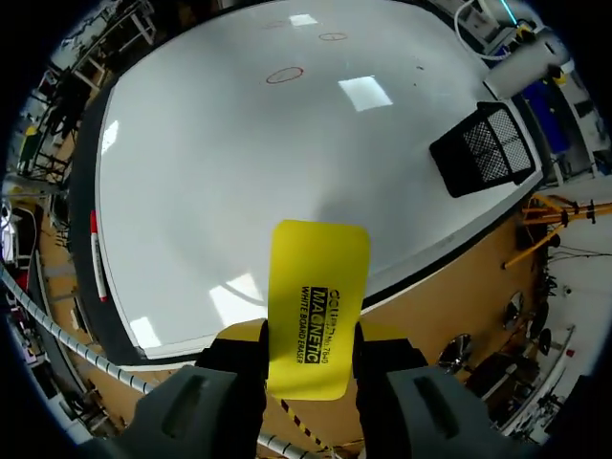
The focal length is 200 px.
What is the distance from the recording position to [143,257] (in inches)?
7.14

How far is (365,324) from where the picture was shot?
0.338 ft

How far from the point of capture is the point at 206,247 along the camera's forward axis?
185mm

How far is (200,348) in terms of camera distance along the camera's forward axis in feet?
0.594

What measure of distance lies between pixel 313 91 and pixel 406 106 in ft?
0.390

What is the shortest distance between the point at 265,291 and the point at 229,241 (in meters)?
0.059

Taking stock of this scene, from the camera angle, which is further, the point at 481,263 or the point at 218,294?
the point at 481,263

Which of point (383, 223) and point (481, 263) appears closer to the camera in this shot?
point (383, 223)

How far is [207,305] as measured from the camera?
0.183m

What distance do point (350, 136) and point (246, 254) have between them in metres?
0.161

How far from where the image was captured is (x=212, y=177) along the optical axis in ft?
0.615

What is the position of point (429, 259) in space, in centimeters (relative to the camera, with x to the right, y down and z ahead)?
(13.0, 2.8, 19.2)

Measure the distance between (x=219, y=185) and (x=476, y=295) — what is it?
1555mm

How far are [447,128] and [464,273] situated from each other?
1201 millimetres

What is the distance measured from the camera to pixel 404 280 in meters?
0.191

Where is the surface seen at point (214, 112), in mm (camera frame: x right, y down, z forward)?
(-116, -146, 190)

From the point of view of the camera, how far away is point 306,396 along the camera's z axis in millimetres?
100

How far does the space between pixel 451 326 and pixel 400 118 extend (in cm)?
135.9

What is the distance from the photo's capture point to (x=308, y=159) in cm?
19.1

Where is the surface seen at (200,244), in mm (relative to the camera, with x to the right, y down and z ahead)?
(-114, 11, 185)
